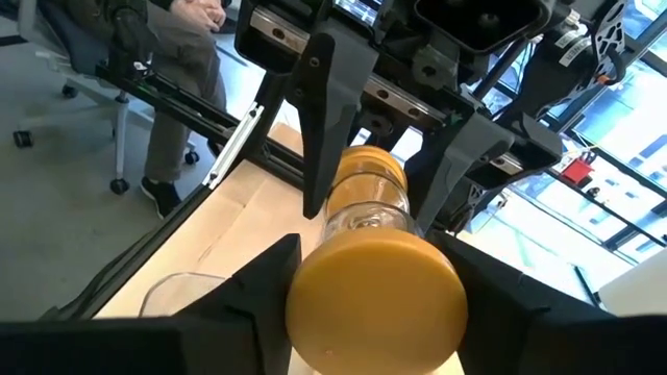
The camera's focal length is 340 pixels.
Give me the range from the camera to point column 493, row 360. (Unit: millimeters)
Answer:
70 millimeters
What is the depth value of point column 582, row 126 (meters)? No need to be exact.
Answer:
3.28 meters
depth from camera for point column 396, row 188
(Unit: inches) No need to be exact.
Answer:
5 inches
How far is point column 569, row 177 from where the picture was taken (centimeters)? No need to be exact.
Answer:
214 centimeters
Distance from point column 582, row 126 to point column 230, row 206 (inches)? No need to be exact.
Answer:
150 inches
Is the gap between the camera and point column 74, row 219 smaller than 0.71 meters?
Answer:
No
